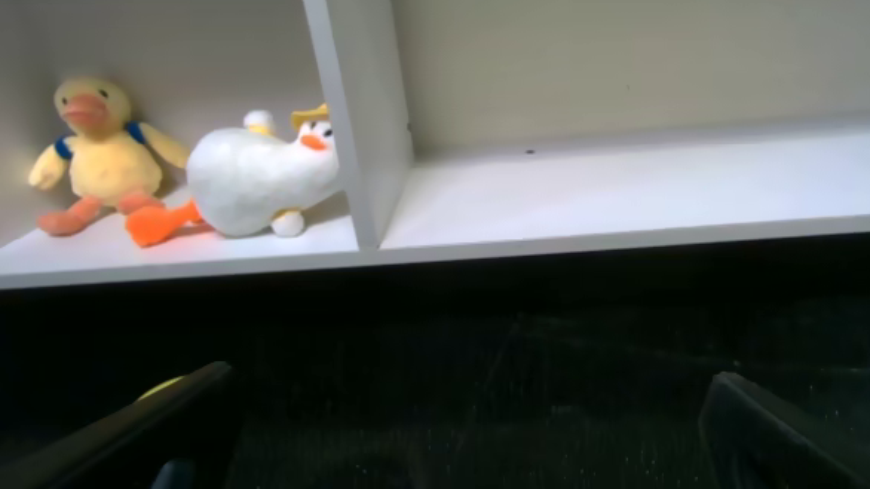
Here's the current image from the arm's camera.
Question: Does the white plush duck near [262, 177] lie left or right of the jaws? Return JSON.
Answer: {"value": "left"}

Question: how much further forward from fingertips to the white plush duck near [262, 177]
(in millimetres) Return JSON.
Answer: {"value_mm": 224}

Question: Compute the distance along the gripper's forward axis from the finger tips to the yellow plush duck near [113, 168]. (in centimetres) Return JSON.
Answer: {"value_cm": 29.2}

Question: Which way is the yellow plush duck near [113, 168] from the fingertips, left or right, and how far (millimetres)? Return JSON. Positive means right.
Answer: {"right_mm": -300}

